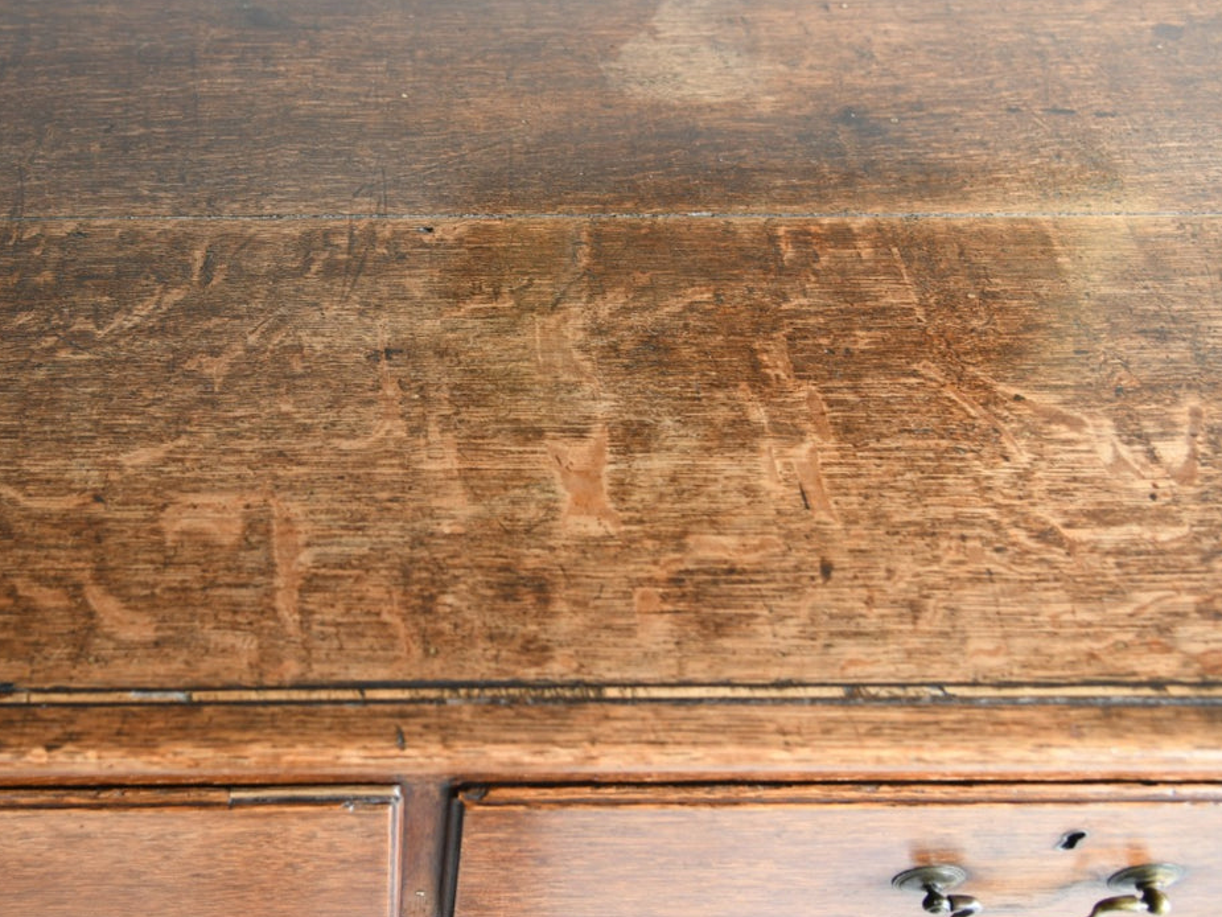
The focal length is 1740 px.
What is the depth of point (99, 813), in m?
0.73
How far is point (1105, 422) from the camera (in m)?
0.80
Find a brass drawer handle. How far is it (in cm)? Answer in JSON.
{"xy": [967, 907], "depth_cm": 77.1}
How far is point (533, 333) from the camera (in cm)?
84.0
